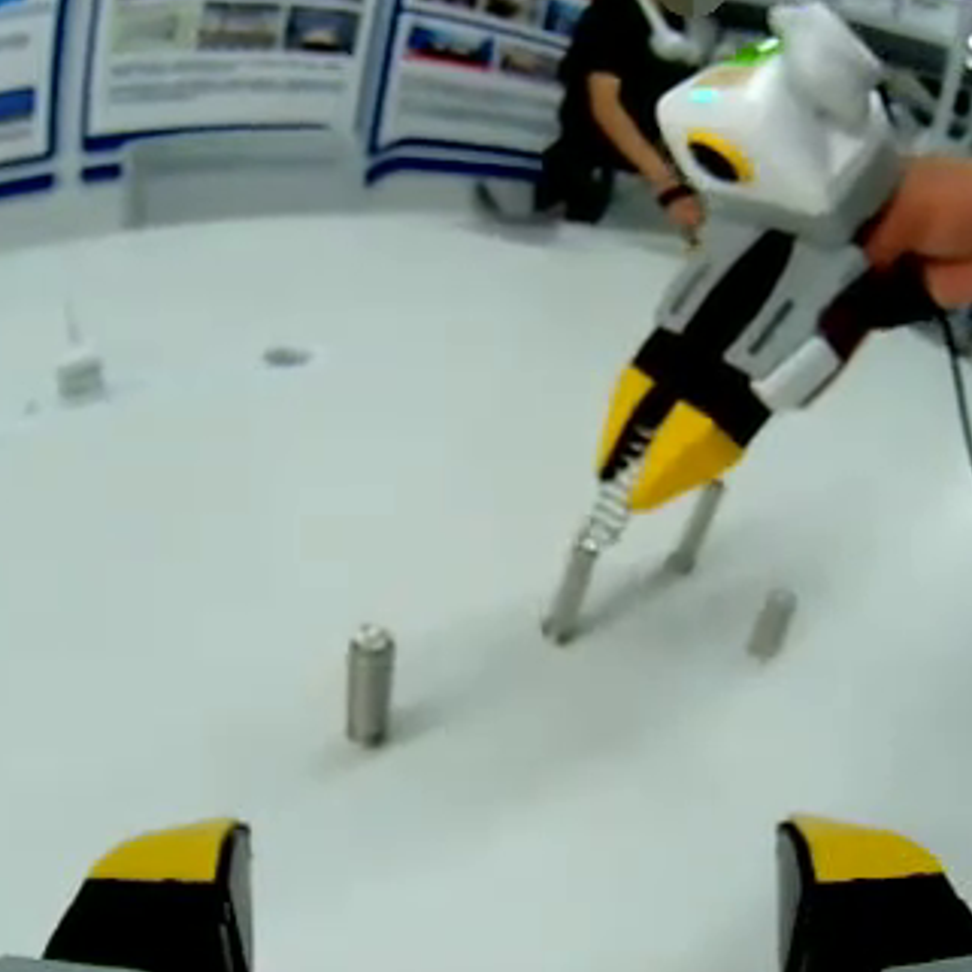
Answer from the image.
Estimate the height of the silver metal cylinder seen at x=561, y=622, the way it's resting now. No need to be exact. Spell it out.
fifty-four millimetres

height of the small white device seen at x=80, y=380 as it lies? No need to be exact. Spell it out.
forty millimetres

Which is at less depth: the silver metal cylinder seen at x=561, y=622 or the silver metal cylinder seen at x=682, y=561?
the silver metal cylinder seen at x=561, y=622

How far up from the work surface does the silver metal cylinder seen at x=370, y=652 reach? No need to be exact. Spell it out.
fifty-six millimetres

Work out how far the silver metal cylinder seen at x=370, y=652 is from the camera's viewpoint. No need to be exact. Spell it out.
two hundred millimetres

